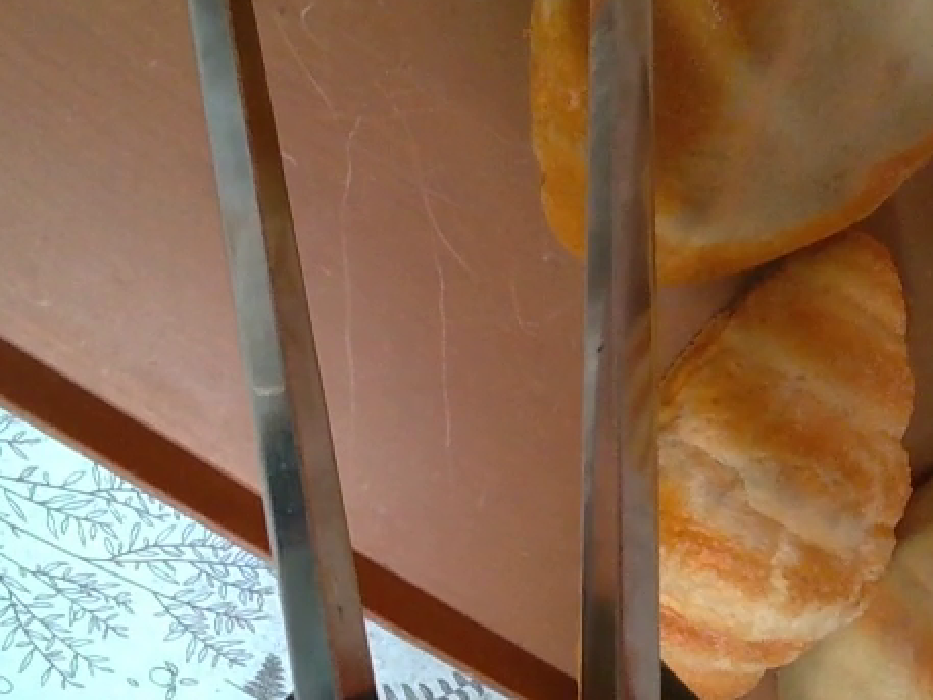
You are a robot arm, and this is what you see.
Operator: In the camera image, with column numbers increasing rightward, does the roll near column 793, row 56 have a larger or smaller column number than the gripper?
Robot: larger
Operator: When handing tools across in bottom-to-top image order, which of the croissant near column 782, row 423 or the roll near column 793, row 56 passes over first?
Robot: the croissant
